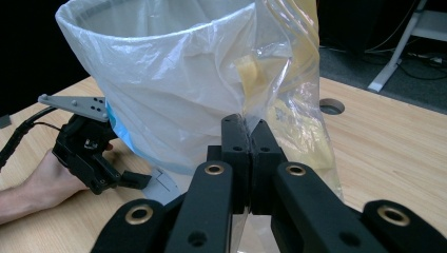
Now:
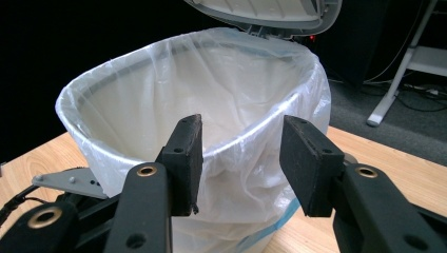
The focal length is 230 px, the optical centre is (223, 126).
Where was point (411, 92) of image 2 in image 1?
[414, 60]
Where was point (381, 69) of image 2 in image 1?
[384, 36]
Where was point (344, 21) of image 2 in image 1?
out of view
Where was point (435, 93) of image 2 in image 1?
[439, 61]
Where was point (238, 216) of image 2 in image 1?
[216, 103]
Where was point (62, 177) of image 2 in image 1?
[65, 100]
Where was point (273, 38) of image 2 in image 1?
out of view
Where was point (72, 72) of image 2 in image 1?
hidden
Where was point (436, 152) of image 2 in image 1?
hidden
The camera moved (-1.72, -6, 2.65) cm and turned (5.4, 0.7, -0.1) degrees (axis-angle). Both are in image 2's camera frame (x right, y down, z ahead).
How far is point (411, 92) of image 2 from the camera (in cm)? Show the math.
Same point in image 1: (414, 60)
Lens distortion: small
Corrected for the turn = (414, 60) rotated by (-5.4, -0.7, 0.1) degrees = (405, 84)
Parallax in y = 84 - 92 = -8 px, too small to triangulate
Depth by eye: about 161.6 cm
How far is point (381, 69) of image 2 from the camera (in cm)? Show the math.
Same point in image 1: (384, 36)
Lens distortion: small
Corrected for the turn = (384, 36) rotated by (-5.4, -0.7, 0.1) degrees = (375, 61)
Parallax in y = 61 - 69 = -8 px, too small to triangulate
Depth by eye: about 163.5 cm
